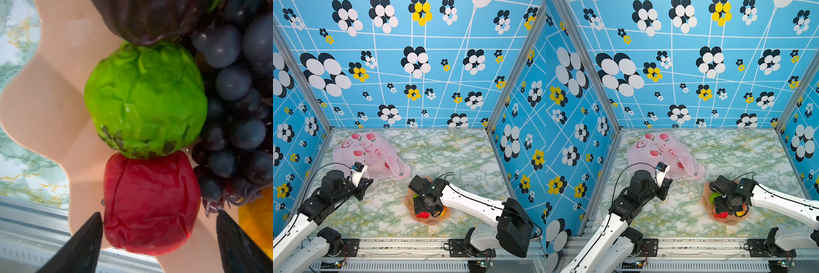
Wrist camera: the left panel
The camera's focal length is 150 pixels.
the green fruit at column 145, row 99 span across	0.063 meters
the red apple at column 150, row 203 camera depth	0.080 meters
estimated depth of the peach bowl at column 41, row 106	0.101 meters
